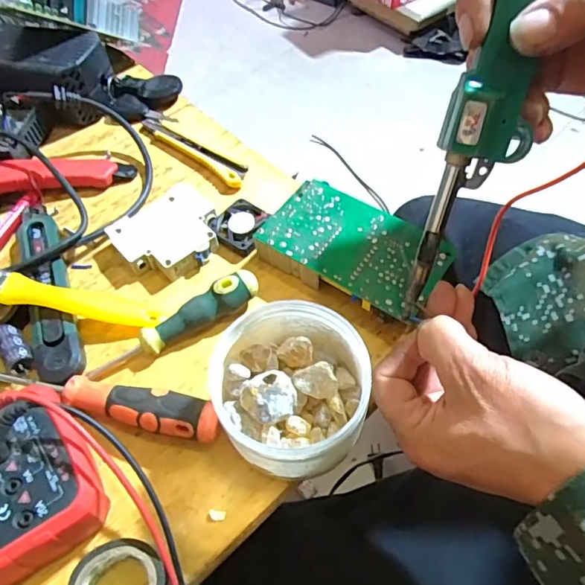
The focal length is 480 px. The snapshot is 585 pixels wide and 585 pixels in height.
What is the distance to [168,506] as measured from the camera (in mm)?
271

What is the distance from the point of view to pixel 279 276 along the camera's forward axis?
35.5 cm

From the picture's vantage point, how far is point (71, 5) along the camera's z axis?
45.2cm

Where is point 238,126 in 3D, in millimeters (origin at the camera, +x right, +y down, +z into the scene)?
(-141, -435, 1259)

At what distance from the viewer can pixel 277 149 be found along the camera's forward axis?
121.7cm

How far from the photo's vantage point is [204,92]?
4.422ft

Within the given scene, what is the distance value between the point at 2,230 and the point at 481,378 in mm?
357

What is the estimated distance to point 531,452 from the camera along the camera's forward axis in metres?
0.217

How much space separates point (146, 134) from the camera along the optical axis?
1.470 ft

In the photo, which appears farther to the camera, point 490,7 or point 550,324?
point 550,324

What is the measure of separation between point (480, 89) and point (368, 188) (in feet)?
3.026

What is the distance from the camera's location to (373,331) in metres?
0.326

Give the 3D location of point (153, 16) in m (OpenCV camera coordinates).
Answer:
(-0.449, -0.895, 1.559)

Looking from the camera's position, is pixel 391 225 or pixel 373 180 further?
pixel 373 180

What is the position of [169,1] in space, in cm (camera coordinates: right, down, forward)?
(-40.7, -96.0, 159.2)

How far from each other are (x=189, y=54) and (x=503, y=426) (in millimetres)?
1469

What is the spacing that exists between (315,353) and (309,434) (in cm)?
4.9

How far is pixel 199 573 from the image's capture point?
254 mm

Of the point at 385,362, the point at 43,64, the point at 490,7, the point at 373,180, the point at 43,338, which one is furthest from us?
the point at 373,180

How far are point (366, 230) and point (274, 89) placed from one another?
115.7 centimetres

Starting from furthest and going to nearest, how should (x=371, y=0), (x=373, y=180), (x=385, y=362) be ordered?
1. (x=371, y=0)
2. (x=373, y=180)
3. (x=385, y=362)

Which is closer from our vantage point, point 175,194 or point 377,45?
point 175,194

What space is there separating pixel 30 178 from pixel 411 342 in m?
0.324
